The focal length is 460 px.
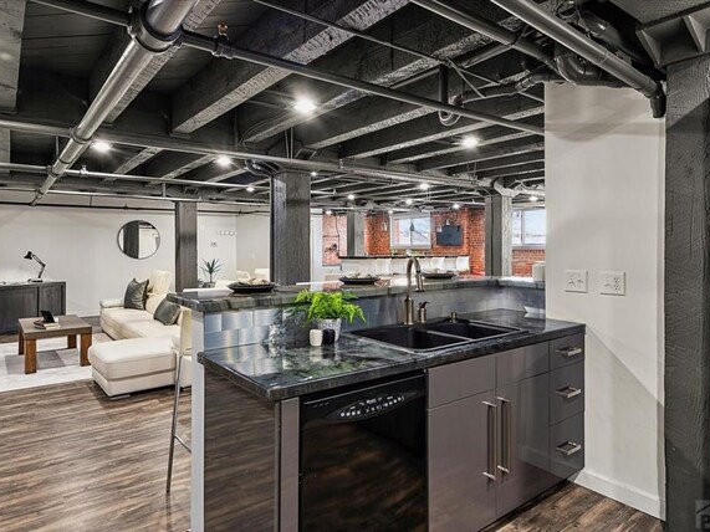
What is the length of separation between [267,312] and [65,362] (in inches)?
187

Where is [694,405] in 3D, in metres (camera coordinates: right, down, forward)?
(1.53, 0.63, 2.08)

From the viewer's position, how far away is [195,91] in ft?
11.3

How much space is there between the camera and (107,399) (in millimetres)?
4298

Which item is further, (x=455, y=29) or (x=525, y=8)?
(x=455, y=29)

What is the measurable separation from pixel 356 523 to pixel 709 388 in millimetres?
1658

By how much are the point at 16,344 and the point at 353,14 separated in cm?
716

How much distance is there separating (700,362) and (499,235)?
6.21 metres

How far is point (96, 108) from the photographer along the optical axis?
2.69m

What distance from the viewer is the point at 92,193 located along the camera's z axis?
7.66 m

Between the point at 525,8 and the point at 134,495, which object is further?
the point at 134,495

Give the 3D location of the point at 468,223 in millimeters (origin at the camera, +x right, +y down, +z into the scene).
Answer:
(3069, -1165, 12456)

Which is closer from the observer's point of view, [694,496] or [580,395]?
[694,496]

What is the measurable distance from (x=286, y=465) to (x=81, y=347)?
503cm

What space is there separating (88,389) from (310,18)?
4.33 m

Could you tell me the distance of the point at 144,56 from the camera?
1877mm

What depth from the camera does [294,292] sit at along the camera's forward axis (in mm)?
2393

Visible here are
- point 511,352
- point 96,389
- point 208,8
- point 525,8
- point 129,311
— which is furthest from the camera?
point 129,311

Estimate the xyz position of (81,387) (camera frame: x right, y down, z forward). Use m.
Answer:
(-2.81, 1.25, 4.65)

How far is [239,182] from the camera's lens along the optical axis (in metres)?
7.37

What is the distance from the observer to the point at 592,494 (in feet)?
8.62

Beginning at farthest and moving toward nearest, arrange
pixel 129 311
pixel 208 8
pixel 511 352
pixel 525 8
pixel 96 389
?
pixel 129 311 → pixel 96 389 → pixel 511 352 → pixel 208 8 → pixel 525 8

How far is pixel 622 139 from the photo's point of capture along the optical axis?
252 cm
